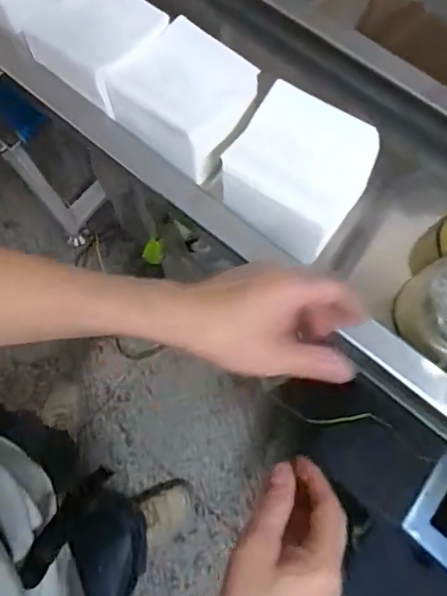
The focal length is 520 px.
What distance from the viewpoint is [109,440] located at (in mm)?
1456

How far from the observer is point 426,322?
1.567 ft

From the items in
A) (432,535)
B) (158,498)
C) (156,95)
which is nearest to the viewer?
(156,95)

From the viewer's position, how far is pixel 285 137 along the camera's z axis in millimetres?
491

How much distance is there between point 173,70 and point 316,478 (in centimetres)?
38.7

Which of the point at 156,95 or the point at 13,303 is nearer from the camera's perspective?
the point at 13,303

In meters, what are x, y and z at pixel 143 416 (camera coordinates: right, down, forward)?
(-0.204, 0.269, 1.442)

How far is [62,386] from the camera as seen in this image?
4.542ft

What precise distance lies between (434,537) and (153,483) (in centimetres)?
90.3

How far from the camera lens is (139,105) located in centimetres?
48.8

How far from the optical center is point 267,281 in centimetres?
37.1

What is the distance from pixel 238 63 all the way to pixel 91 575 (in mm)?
654

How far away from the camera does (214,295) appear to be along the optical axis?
0.376m

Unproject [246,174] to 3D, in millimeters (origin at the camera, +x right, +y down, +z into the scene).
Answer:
(22, -125, 488)

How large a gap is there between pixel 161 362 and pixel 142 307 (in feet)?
3.581

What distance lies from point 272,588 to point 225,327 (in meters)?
0.172

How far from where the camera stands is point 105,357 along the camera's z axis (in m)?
1.455

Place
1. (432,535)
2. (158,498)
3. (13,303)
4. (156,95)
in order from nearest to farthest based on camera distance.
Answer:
(13,303), (156,95), (432,535), (158,498)

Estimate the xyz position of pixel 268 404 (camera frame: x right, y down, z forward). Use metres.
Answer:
(0.116, 0.240, 1.433)

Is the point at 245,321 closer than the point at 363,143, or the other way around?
the point at 245,321

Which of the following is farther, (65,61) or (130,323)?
(65,61)

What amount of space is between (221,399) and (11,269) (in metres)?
1.098

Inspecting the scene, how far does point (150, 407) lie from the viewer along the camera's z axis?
1442 mm
